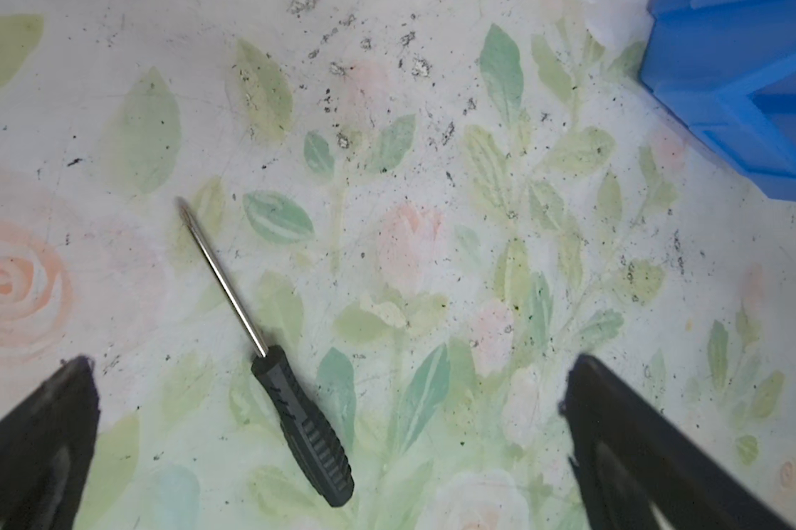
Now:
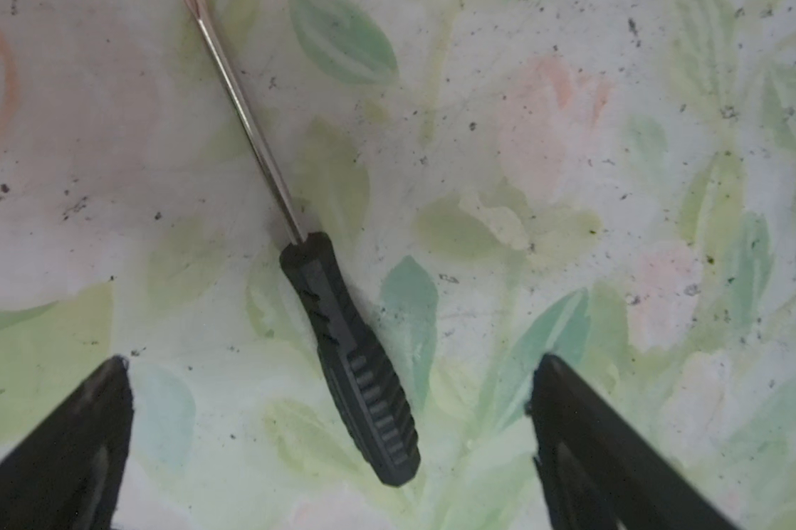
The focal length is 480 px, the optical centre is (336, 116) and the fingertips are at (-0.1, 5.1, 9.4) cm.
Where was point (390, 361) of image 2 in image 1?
[328, 421]
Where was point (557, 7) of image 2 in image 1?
[403, 173]
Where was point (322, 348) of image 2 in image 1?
[284, 423]
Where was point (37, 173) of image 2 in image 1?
[85, 346]
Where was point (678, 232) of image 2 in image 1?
[495, 294]
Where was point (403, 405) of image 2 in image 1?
[340, 449]
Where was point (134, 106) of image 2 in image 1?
[149, 287]
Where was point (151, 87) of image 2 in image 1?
[159, 273]
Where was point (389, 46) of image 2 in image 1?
[307, 216]
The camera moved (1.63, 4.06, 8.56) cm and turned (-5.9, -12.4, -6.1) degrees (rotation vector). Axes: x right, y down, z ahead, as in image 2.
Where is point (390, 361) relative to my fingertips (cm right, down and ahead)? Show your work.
In image 1: (328, 421)
Lens distortion: small, but non-square pixels can throw off triangulation
Depth by eye: about 15.4 cm
Right of the camera: about 1.7 cm
Down from the camera: about 7.4 cm
From the fingertips = (right, down, depth) - fingertips = (1.7, 7.4, 15.4) - (-0.1, 5.1, 9.4) = (1.8, 2.3, 6.0) cm
Would the fingertips close on that exact spot? no
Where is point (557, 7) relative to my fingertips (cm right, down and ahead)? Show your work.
In image 1: (403, 173)
Lens distortion: small, but non-square pixels can throw off triangulation
Depth by eye: about 15.0 cm
Right of the camera: about 6.9 cm
Down from the camera: about -3.2 cm
From the fingertips = (right, down, depth) - fingertips = (6.9, -3.2, 15.0) - (-0.1, 5.1, 9.4) = (7.0, -8.3, 5.6) cm
Would the fingertips close on that exact spot? no
